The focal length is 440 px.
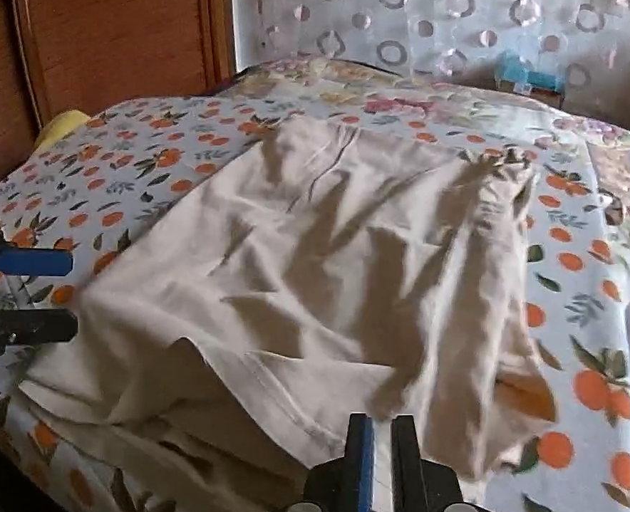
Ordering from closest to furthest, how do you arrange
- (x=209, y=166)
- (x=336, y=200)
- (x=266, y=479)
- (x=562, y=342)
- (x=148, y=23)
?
1. (x=266, y=479)
2. (x=562, y=342)
3. (x=336, y=200)
4. (x=209, y=166)
5. (x=148, y=23)

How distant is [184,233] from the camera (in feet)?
1.08

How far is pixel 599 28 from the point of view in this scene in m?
1.53

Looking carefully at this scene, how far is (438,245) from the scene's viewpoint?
0.28 m

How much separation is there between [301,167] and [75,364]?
0.870 ft

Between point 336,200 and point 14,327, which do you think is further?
point 336,200

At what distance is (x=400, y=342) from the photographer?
0.21 m

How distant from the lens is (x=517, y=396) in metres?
0.19

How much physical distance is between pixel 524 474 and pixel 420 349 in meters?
0.08

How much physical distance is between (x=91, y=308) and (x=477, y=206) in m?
0.26

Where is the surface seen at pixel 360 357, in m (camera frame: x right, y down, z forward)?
(0.022, 0.051, 0.216)

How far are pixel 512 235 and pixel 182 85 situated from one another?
1321 millimetres

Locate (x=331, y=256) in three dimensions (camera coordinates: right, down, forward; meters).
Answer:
(0.010, 0.000, 0.291)

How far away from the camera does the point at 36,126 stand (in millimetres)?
888

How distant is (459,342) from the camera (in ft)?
0.69

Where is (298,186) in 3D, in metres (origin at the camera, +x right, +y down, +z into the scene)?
(-0.015, -0.060, 0.382)

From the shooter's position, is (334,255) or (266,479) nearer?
(266,479)

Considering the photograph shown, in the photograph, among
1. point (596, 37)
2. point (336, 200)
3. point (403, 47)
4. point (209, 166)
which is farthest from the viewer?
point (403, 47)

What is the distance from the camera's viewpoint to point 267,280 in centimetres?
27.8

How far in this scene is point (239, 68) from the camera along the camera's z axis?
7.929ft

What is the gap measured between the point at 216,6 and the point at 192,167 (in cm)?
121.5

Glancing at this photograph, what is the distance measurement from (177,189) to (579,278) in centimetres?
36.2
